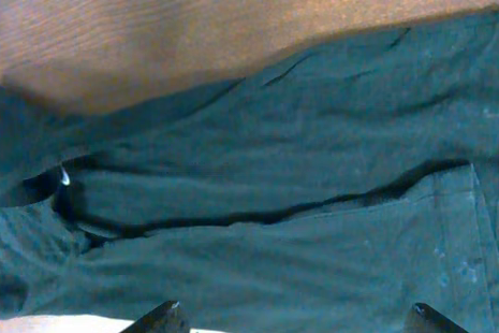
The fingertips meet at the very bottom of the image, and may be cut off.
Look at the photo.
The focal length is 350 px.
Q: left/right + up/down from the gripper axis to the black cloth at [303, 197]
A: right: 0.6cm / down: 5.2cm
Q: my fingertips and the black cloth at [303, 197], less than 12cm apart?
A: no
